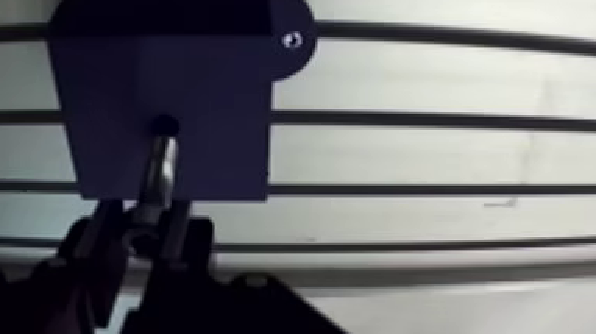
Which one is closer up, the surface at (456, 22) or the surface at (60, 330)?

the surface at (60, 330)

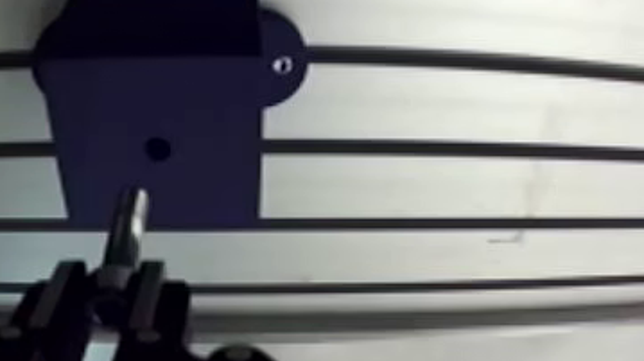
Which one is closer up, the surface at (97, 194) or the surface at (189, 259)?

the surface at (97, 194)

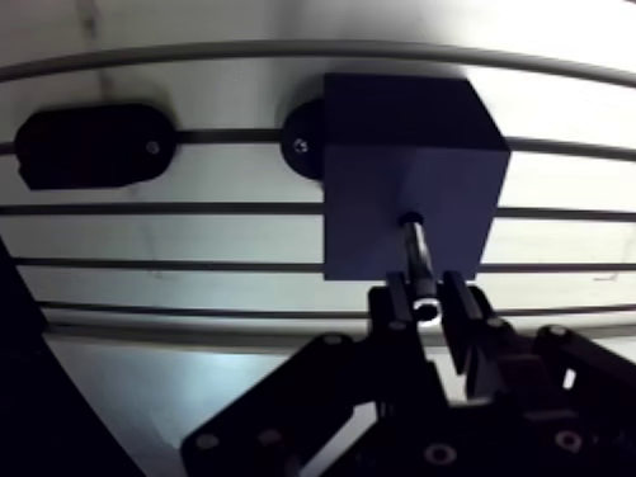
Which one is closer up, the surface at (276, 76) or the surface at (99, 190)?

the surface at (276, 76)

